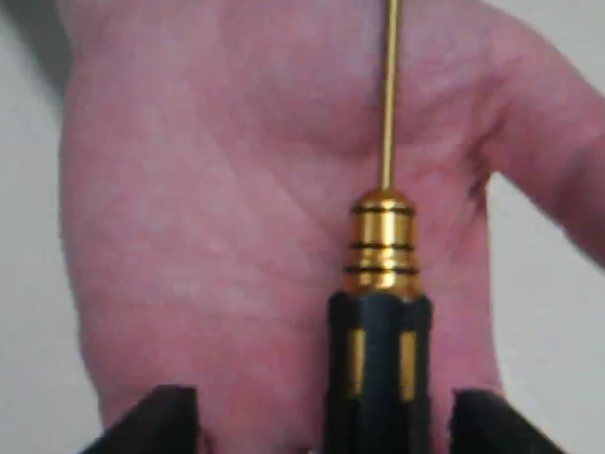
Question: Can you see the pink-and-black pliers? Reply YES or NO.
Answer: NO

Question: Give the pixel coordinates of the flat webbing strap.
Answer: I don't see any flat webbing strap in this image.

Question: Is the screwdriver seen at (380, 248) at a distance of less than 0.07 m from the tips of the gripper fingers? Reply YES or NO.
Answer: YES

